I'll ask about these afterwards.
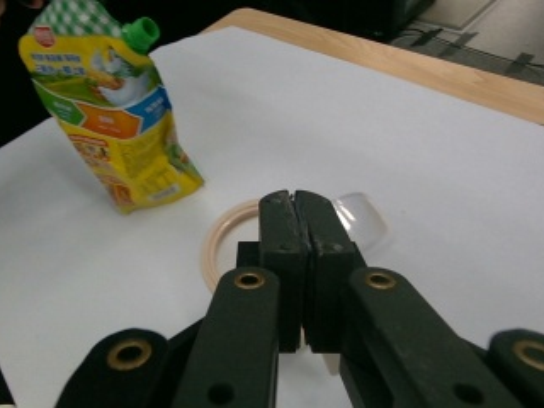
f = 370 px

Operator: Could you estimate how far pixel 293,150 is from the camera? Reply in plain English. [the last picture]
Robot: By my estimate, pixel 293,150 is 410 mm from the camera.
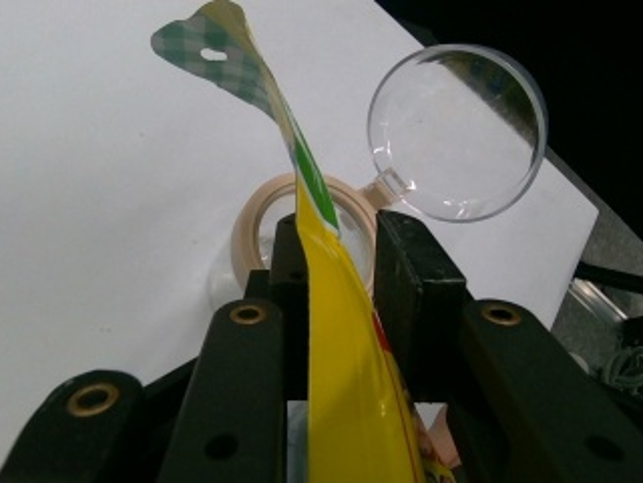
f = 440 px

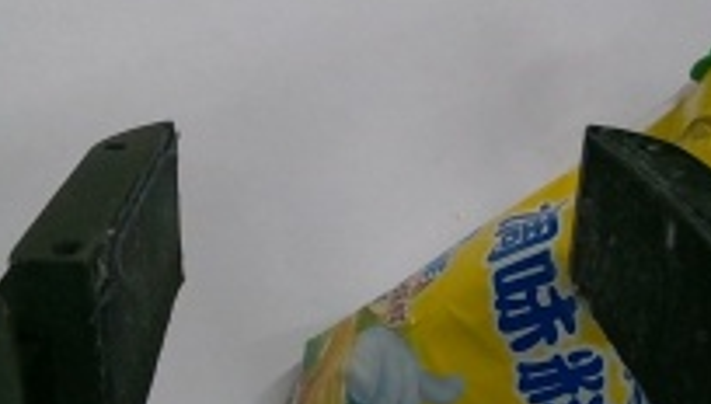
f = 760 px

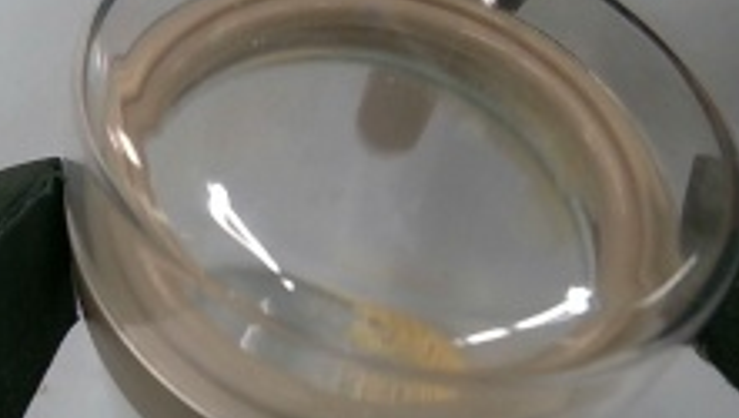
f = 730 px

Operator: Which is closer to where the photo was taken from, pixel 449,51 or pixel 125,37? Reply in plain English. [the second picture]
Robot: Between pixel 125,37 and pixel 449,51, the nearer to the camera turns out to be pixel 449,51.
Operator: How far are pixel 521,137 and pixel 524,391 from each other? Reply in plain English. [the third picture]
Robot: A string stretched from pixel 521,137 to pixel 524,391 would measure 226 mm.
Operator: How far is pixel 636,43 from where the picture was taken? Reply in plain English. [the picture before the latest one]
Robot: Pixel 636,43 appears at a camera distance of 481 mm.
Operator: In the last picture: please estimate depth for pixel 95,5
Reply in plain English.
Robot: The depth of pixel 95,5 is 231 mm.
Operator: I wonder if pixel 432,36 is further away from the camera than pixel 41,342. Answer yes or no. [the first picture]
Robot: Yes
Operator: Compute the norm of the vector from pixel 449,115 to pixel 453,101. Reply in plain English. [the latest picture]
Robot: The distance separating pixel 449,115 and pixel 453,101 is roughly 2 mm.
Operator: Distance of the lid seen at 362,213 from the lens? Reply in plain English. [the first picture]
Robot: The distance from the camera to the lid seen at 362,213 is 343 mm.
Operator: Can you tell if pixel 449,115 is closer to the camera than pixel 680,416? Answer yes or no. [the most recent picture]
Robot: Yes
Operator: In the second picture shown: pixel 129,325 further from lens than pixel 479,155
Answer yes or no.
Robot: Yes
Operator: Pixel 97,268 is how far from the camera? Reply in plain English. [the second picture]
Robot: The distance from the camera to pixel 97,268 is 255 mm.
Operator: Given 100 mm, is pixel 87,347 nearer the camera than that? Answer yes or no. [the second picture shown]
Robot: No
